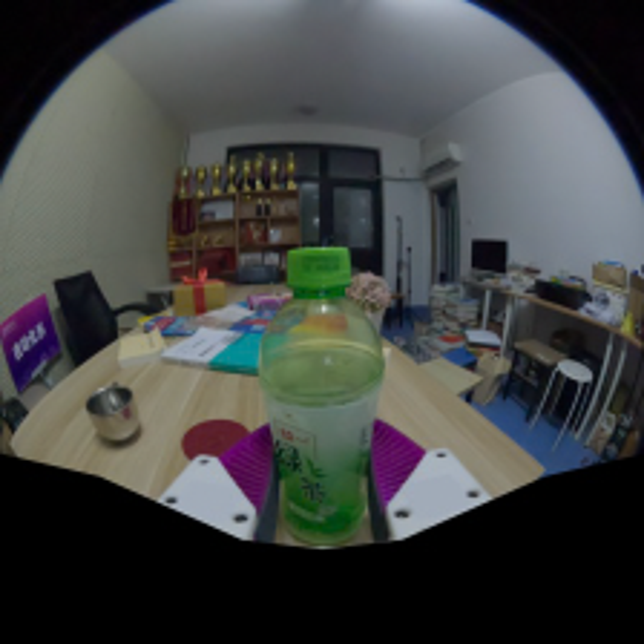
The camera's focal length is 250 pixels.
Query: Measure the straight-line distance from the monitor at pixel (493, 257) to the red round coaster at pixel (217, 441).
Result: Approx. 2662 mm
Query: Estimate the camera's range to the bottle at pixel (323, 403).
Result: Approx. 87 mm
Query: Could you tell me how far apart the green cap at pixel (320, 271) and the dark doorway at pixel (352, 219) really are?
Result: Approx. 3591 mm
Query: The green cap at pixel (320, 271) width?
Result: Approx. 24 mm
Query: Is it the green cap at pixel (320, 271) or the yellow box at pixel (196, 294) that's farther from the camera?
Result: The yellow box
